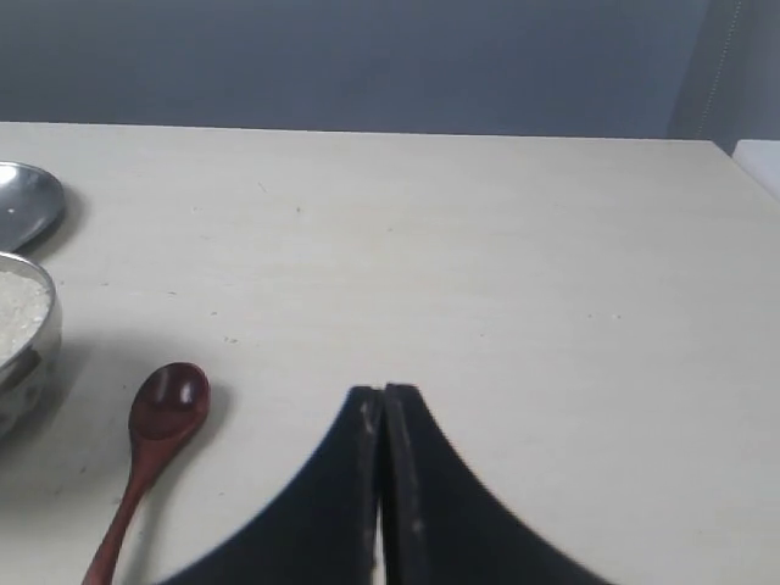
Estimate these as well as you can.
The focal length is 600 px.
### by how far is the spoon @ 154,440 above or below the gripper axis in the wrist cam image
11.7 cm down.

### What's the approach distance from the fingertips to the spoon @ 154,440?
15.7 cm.

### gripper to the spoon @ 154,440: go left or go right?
Left.

